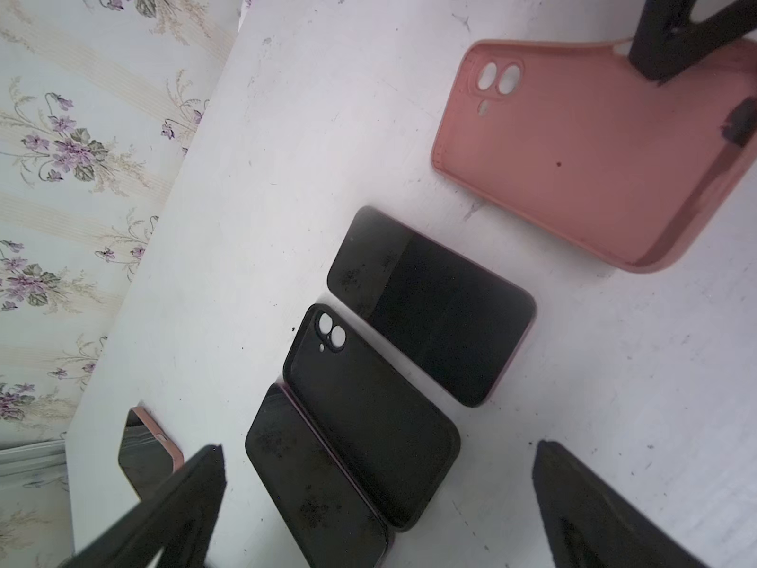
Tell me how the hand must move, in its own frame, to be at the empty pink phone case at [596, 147]. [millimetres] Answer in a sentence.
Answer: Move the gripper 105 mm to the right, 72 mm up and 104 mm forward.
Where is the empty black case at [371, 418] left-right relative to the gripper fingers, and how far? [millimetres] Tell me briefly.
Answer: Probably 7 mm to the left.
How much more forward travel do the fingers need to be level with the empty black case at [371, 418]? [millimetres] Tell me briefly.
Answer: 96 mm or so.
